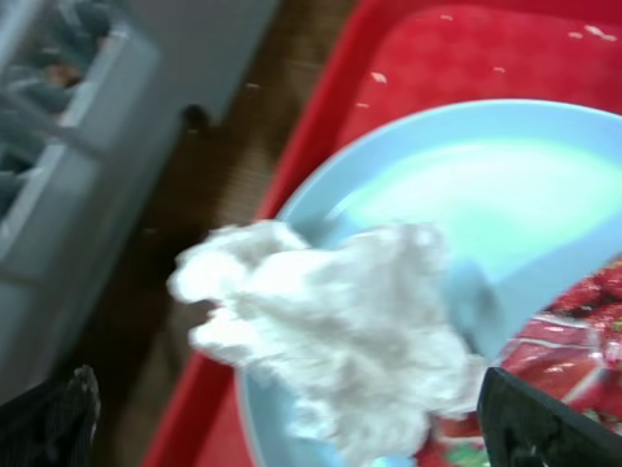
The side of the image the white tissue near (327,322) must move toward to reach the pale blue plate near (548,182) is the right.
The pale blue plate near (548,182) is the target; the vertical direction the white tissue near (327,322) needs to travel in the image is up.
